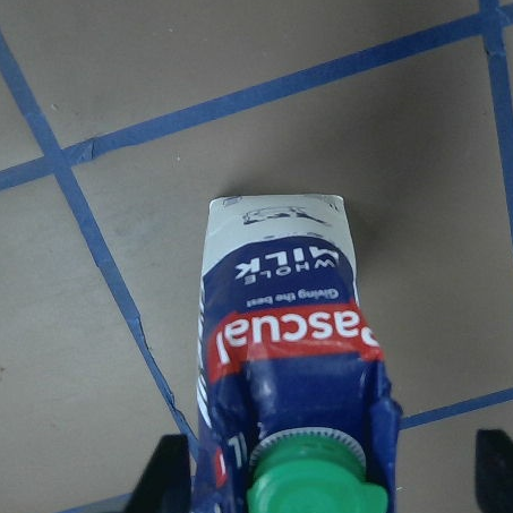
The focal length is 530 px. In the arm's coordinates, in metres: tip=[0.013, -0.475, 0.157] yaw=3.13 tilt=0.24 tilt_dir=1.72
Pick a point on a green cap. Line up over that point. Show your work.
Green cap: at (307, 487)
Spot straight below the gripper: (329, 447)
Error right in the picture ~ -0.008 m
Error up in the picture ~ 0.013 m (measured in the arm's xy plane; from this camera angle, the point appears below the landing spot)
Picture right, in the arm's axes = (cos(yaw), sin(yaw)) = (cos(3.13), sin(3.13)) = (-1.000, 0.012)
Picture up, in the arm's axes = (-sin(yaw), cos(yaw)) = (-0.012, -1.000)
Move = error right * picture right + error up * picture up = -0.008 * (-1.000, 0.012) + 0.013 * (-0.012, -1.000) = (0.008, -0.013) m
New position = tip + move = (0.013, -0.475) + (0.008, -0.013) = (0.021, -0.488) m
Length of the move = sqrt(0.008**2 + (-0.013)**2) = 0.015 m
Already lined up (within 0.02 m)? 0.015 < 0.02, so yes
